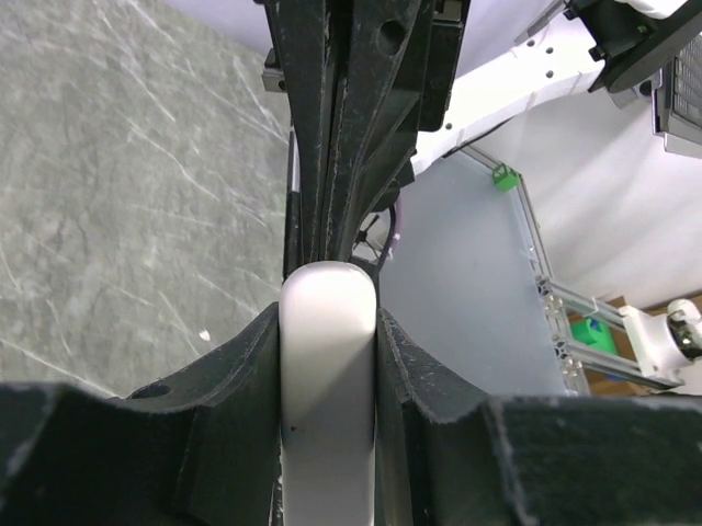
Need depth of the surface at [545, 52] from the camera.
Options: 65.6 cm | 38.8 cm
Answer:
38.8 cm
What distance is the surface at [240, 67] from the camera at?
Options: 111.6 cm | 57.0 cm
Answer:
57.0 cm
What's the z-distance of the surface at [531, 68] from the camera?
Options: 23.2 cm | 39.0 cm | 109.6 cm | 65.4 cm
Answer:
39.0 cm
